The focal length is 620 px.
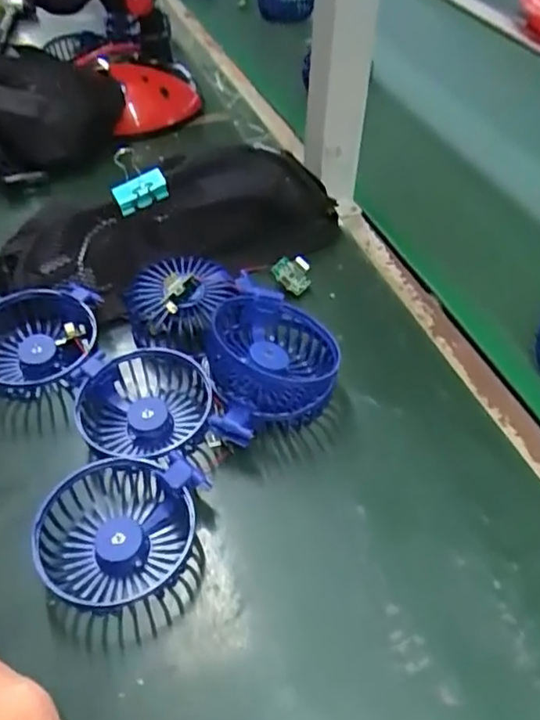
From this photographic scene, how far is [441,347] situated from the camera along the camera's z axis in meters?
0.474

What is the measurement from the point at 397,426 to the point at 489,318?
74.4 cm

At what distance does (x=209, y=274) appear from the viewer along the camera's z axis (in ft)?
1.553

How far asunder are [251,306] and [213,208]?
0.129 meters

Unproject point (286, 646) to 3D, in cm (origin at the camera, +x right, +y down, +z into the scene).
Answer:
(0.9, 15.5, 33.4)

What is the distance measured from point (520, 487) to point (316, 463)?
126mm

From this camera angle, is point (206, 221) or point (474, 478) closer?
point (474, 478)

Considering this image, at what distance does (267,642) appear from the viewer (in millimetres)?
338

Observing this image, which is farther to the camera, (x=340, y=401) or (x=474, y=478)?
(x=340, y=401)

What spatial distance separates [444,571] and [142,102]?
22.80 inches

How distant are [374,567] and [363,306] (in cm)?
21.9

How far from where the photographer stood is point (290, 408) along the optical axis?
39.4cm

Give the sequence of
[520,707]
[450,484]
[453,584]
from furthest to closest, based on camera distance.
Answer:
[450,484], [453,584], [520,707]

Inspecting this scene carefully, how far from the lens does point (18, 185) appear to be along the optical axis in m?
0.617

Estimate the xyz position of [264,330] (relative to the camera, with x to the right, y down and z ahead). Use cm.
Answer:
(-0.4, -2.1, 44.5)

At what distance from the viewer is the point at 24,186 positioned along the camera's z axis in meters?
0.620

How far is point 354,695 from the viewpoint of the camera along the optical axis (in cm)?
31.8

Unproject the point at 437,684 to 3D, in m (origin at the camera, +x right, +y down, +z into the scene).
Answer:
(0.087, 0.168, 0.322)

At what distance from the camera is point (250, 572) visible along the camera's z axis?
361mm

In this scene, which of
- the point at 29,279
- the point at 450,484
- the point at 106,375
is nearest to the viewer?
the point at 450,484

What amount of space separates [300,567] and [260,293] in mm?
185

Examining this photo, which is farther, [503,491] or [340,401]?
[340,401]

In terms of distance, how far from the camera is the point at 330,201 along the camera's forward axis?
553 millimetres
